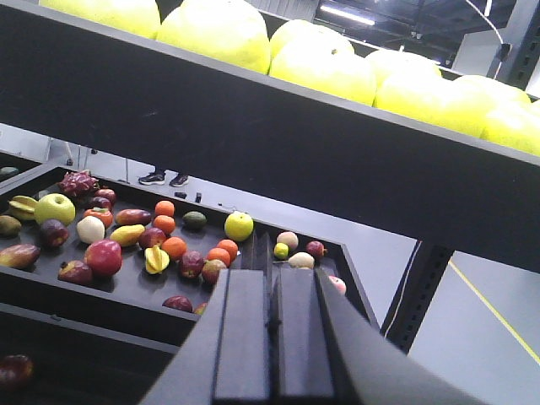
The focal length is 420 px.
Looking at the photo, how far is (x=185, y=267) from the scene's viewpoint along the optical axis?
48.42 inches

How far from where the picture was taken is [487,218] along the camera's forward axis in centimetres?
38.0

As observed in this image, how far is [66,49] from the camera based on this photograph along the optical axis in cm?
32.4

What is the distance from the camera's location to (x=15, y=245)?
1.164m

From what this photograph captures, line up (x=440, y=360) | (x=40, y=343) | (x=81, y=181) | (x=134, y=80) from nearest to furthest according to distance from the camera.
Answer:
(x=134, y=80), (x=40, y=343), (x=81, y=181), (x=440, y=360)

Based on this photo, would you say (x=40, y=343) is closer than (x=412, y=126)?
No

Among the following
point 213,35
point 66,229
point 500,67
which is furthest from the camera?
point 66,229

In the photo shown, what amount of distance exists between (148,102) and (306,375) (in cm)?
30.1

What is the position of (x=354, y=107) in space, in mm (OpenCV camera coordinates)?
(73, -69, 352)

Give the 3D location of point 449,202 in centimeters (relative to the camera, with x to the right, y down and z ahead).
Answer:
(16.2, 1.2, 37.5)

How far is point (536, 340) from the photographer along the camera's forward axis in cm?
311.1

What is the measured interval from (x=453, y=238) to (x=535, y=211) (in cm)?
7.5

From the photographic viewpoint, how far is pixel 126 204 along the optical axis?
5.252 ft

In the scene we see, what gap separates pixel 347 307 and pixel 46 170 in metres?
1.668

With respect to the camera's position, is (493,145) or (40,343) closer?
(493,145)

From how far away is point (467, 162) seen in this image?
36.2cm

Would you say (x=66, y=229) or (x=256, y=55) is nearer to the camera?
(x=256, y=55)

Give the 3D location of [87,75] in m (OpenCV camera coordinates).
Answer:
(-0.143, -0.090, 0.332)

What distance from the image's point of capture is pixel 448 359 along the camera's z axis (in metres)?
2.534

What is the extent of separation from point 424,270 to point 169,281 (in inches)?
28.00

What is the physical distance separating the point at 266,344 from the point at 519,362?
3302 mm

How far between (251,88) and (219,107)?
0.031 meters

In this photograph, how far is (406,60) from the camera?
1.515ft
